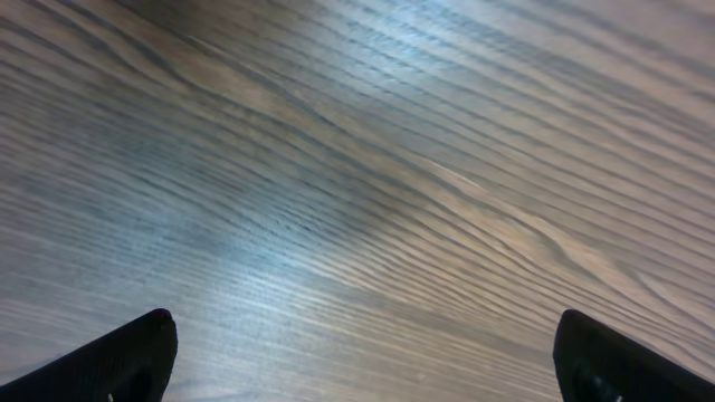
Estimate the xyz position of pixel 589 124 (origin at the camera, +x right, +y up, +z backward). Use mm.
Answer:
(101, 34, -159)

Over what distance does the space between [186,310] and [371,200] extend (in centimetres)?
10.4

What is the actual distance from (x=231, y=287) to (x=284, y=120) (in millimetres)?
85

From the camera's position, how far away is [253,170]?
0.146 meters

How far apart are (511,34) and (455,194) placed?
6.8cm

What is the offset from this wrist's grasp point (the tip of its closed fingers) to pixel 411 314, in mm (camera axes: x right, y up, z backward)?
(29, -28, -102)

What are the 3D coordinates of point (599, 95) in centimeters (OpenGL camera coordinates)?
(10.2, 4.5, -15.3)

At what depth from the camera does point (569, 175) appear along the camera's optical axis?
170mm

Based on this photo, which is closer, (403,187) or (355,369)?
(403,187)

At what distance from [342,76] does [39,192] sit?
124 mm

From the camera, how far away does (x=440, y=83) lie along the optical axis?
141 millimetres

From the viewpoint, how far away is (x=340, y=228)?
0.165m

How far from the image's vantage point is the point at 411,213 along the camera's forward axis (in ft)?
0.548

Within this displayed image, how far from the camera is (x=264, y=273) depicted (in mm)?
170

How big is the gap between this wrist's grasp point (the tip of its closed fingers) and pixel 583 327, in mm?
53

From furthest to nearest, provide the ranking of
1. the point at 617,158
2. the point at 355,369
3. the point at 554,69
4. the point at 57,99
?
the point at 355,369, the point at 617,158, the point at 554,69, the point at 57,99

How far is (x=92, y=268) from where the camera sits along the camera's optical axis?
156mm

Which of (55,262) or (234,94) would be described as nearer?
(234,94)

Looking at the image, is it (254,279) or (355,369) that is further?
(355,369)

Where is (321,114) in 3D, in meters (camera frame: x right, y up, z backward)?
(-0.015, 0.034, -0.140)

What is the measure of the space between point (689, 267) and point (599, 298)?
0.183 ft

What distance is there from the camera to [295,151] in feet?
0.477

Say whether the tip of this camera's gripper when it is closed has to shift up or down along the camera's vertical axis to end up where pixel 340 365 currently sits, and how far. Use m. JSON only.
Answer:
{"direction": "down", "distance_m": 0.061}

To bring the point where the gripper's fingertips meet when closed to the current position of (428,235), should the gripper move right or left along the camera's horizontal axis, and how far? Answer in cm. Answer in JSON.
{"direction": "right", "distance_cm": 3.4}

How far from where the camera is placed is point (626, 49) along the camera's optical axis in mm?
146

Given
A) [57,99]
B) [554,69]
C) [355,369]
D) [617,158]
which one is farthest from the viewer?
[355,369]

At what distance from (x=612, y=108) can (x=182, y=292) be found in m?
0.210
